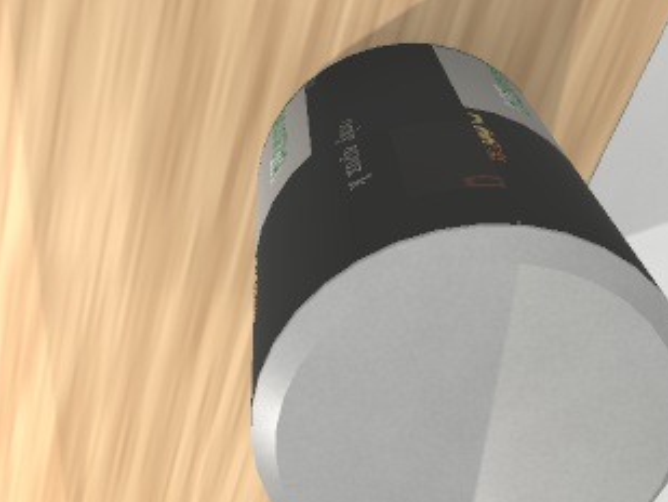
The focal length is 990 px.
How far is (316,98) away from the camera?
0.226m

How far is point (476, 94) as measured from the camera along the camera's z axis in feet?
0.681

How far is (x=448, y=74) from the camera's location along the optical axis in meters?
0.216

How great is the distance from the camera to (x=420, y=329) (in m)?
0.150

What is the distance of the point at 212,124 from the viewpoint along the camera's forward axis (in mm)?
249

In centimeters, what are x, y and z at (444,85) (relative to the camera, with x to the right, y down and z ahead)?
(2.3, -3.4, 20.9)

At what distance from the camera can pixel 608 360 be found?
155mm

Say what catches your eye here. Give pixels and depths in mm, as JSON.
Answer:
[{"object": "can", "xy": [450, 332], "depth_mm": 151}]

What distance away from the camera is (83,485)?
298 mm

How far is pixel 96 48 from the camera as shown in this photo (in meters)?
0.239
